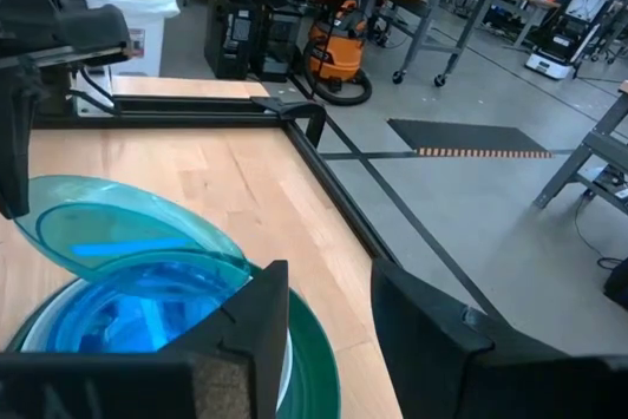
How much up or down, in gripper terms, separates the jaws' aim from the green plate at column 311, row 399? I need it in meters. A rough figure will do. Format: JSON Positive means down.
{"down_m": 0.19}

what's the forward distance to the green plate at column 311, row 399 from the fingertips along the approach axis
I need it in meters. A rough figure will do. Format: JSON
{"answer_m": 0.13}

